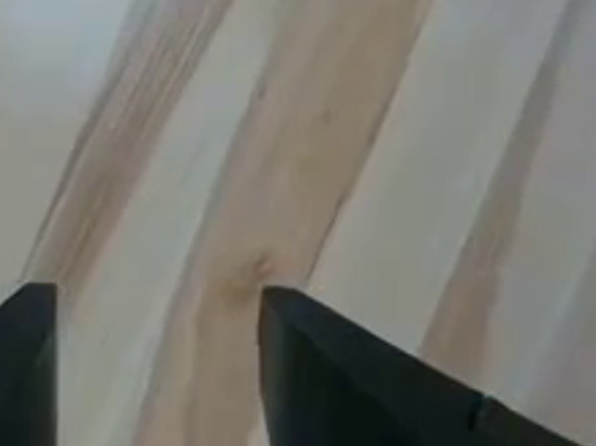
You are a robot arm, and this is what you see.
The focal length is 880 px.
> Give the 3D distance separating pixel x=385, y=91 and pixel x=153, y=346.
Somewhere around 10.5 cm.
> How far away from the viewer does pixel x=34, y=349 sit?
About 8.3 cm from the camera.
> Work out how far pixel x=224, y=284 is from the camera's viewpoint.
That's 26.9 cm.
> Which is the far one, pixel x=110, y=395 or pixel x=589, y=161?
pixel x=589, y=161
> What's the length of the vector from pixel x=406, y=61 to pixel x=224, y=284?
Approximately 8.8 cm.
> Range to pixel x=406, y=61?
The camera is 28.2 cm from pixel x=406, y=61.
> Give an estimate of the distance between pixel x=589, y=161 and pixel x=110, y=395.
Estimated: 17.4 cm.
